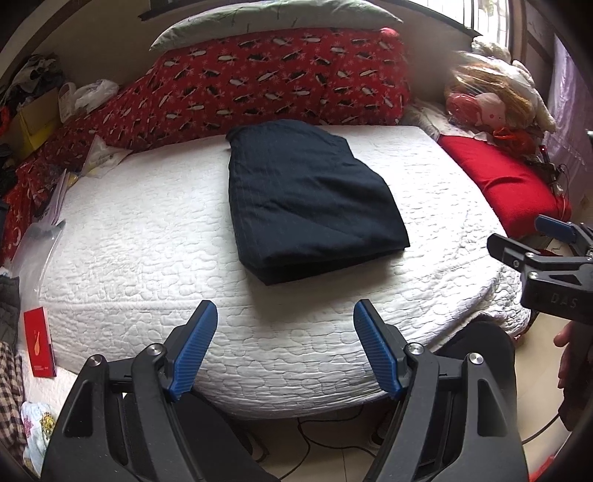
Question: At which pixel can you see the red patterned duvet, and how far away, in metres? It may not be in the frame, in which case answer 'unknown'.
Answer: (259,81), 0.457 m

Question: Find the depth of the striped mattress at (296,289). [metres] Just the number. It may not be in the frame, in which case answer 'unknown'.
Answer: unknown

